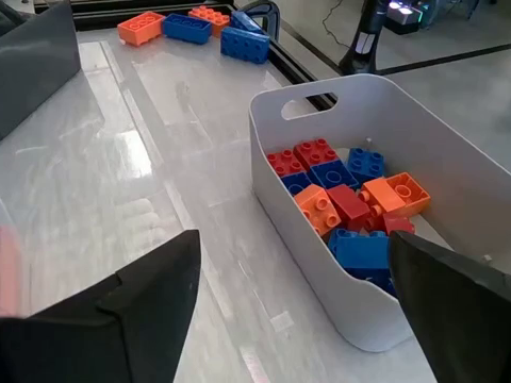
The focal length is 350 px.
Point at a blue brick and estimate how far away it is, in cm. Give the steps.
Pixel: (186, 28)
Opposite edges: (162, 23), (209, 33)
Span in the image = √((209 − 162)² + (33 − 23)²) = 48 px
Physical span ≈ 6.9 cm
Distance = focal length × physical span ÷ span in the image = 350 × 6.9 ÷ 48 = 50.3 cm
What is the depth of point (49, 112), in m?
0.365
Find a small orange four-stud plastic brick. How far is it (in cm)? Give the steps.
Pixel: (138, 30)
Opposite edges: (121, 38), (162, 20)
Span in the image = √((162 − 121)² + (38 − 20)²) = 45 px
Physical span ≈ 6.3 cm
Distance = focal length × physical span ÷ span in the image = 350 × 6.3 ÷ 45 = 49.0 cm
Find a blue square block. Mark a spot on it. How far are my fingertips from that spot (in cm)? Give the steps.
Where the fingertips would meet: at (291, 249), depth ≈ 10.9 cm
Blue square block: at (245, 46), depth ≈ 45.7 cm
Forward = object depth − fingertip depth = 45.7 − 10.9 = 34.8 cm
Right of the fingertips ≈ -2.7 cm
Down from the fingertips ≈ -21.0 cm
Distance = √(forward² + right² + down²) = √(34.8² + (-2.7)² + (-21.0)²) = 40.7 cm
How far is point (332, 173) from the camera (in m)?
0.294
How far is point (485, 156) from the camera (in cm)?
23.8
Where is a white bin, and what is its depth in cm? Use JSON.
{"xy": [494, 219], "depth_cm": 24.3}
